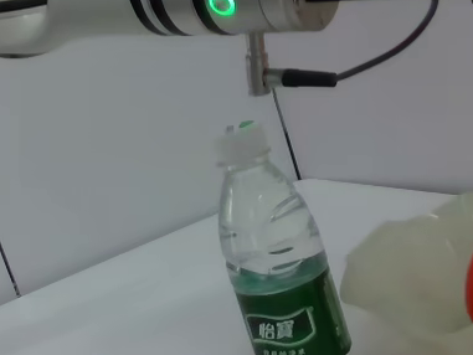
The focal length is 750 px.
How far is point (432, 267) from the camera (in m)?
0.537
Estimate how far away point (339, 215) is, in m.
0.810
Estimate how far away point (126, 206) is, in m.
0.940
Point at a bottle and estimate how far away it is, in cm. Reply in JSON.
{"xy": [273, 250], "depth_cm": 43.6}
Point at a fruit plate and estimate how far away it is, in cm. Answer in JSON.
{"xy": [406, 271], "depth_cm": 53.1}
